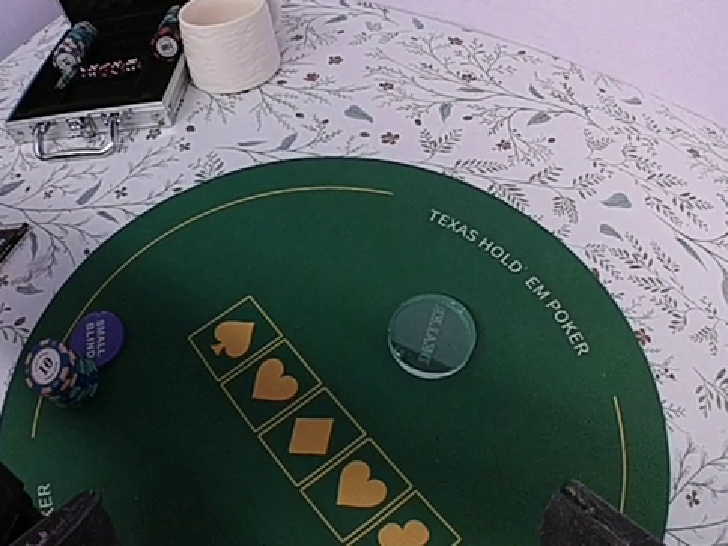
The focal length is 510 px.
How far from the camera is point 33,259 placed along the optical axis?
0.39m

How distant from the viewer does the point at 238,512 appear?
0.28 meters

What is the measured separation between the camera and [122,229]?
0.41m

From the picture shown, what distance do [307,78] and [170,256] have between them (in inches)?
9.77

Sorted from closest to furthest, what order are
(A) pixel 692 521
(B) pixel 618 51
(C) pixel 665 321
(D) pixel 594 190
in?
(A) pixel 692 521
(C) pixel 665 321
(D) pixel 594 190
(B) pixel 618 51

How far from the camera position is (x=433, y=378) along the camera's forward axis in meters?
0.33

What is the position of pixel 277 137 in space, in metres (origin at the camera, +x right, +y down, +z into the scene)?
(-0.080, -0.127, 0.464)

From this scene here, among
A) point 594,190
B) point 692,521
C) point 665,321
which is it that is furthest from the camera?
point 594,190

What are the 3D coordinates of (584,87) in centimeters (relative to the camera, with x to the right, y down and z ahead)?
(24.7, -20.2, 50.9)

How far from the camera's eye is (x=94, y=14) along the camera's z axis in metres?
0.55

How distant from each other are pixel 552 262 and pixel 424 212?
0.11 metres

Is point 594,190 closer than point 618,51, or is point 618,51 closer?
point 594,190

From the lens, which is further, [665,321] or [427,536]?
[665,321]

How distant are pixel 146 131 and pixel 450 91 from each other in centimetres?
31.4

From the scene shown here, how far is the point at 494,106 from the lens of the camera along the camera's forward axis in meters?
0.49

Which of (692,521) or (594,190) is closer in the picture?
(692,521)

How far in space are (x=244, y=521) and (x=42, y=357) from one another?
0.590ft

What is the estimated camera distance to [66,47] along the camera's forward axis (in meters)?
0.51

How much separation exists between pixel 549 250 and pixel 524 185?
0.07 meters

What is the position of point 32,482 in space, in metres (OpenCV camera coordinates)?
(-0.228, 0.149, 0.285)

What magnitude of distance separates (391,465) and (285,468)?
0.07 meters

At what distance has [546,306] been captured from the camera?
1.188 feet

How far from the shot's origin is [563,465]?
0.30 meters
